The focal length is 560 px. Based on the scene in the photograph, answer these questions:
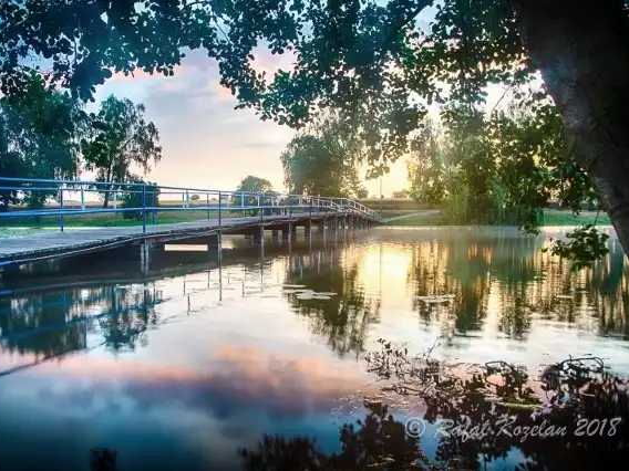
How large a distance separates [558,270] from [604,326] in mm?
7115

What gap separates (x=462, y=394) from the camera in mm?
4079

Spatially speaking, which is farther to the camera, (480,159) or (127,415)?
(480,159)

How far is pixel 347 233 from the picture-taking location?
1360 inches

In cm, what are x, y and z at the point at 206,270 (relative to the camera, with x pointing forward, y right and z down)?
(1310, -255, 82)

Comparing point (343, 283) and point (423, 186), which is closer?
point (423, 186)

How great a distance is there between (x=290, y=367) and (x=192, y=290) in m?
5.21

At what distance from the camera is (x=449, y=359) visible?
16.8 feet

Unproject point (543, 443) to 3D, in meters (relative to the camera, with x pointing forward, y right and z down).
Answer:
(3.28, 1.33, 1.21)

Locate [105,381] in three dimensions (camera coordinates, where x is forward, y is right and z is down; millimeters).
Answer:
(4406, -1661, 1168)

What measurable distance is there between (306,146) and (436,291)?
41768mm

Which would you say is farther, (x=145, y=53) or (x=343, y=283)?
(x=343, y=283)

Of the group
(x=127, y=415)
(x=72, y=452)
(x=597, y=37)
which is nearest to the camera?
(x=597, y=37)

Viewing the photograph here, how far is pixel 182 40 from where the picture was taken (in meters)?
5.69

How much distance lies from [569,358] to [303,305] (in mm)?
4051

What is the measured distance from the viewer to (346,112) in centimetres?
687

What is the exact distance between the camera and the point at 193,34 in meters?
5.80

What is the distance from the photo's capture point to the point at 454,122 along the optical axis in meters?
7.52

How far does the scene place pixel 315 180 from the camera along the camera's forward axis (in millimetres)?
53545

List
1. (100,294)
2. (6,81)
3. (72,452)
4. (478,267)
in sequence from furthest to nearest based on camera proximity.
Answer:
(478,267) → (100,294) → (6,81) → (72,452)

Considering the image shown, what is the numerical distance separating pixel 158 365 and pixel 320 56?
3801mm

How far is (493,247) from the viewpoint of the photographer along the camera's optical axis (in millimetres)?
22160

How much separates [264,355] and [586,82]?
3.80 m
